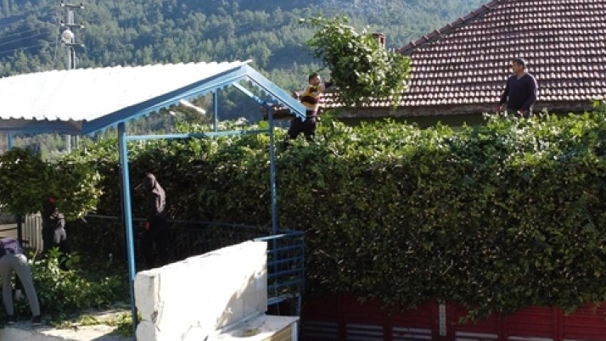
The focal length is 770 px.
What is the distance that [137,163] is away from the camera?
1242 cm

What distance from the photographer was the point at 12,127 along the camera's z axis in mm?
8097

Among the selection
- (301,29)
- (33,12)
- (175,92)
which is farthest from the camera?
(33,12)

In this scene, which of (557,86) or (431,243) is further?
(557,86)

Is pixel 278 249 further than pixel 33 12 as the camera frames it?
No

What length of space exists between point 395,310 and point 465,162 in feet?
7.02

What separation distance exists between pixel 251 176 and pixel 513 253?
3755 millimetres

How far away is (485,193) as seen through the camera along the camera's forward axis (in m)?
9.22

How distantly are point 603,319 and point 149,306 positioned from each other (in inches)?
206

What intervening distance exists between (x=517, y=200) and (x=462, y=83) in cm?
711

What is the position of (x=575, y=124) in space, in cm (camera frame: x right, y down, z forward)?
(326, -55, 942)

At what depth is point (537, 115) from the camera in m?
10.5

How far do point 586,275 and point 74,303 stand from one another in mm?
6043

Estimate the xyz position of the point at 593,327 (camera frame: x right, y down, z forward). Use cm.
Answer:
(337, 183, 905)

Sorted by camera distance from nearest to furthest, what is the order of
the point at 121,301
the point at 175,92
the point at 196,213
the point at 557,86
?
the point at 175,92 < the point at 121,301 < the point at 196,213 < the point at 557,86

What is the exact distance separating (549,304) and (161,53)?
36980 millimetres

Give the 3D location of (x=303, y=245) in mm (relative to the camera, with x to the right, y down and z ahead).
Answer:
(3, 1005, 10271)

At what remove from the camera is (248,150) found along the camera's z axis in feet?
36.7

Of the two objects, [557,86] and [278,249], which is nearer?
[278,249]

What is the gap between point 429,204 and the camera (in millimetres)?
9645

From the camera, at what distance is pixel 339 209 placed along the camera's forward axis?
10.3m

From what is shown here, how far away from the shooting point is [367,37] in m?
13.3

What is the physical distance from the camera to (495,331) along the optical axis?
31.2 ft
